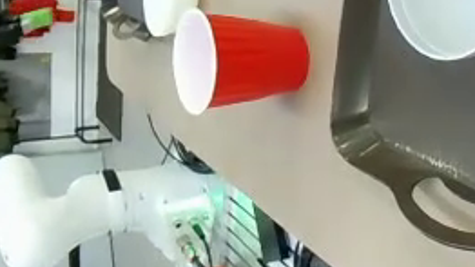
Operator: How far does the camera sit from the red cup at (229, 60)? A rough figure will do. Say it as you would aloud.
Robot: Five hundred seventy-one millimetres.
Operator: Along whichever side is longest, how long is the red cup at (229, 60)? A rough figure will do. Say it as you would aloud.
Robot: One hundred thirty-six millimetres.
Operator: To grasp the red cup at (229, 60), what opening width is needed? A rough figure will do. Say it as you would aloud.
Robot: Seventy-six millimetres.
